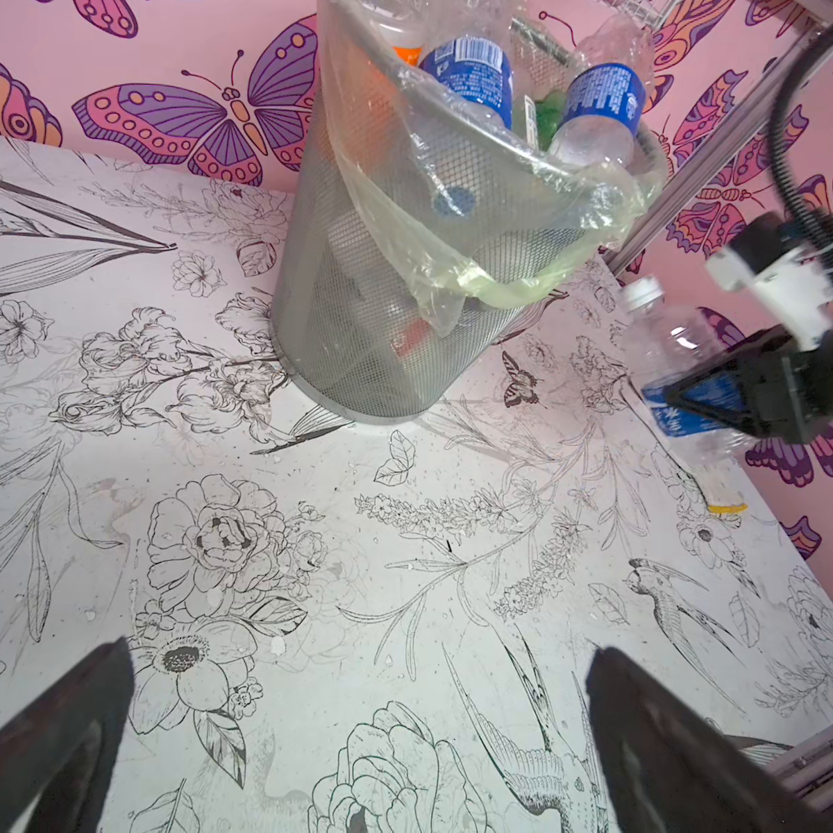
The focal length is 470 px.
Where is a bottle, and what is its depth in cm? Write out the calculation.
Position in the image: (607, 94)
Edges: (572, 81), (644, 102)
Size in pixels = √((644 − 572)² + (102 − 81)²) = 75 px
True size ≈ 5.2 cm
Distance from the camera = focal length × true size / size in pixels = 470 × 5.2 / 75 = 32.6 cm
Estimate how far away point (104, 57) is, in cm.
49.3
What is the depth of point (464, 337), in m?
0.371
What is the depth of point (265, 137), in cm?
59.5
